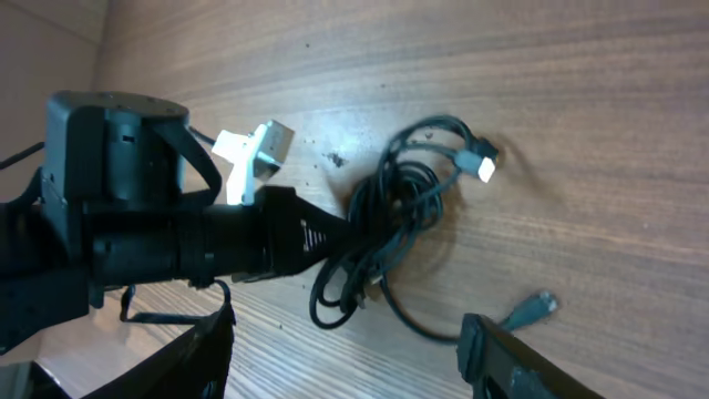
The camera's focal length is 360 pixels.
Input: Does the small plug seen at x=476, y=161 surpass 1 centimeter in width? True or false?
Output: True.
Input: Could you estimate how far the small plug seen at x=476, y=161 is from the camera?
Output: Estimated at 284 millimeters.
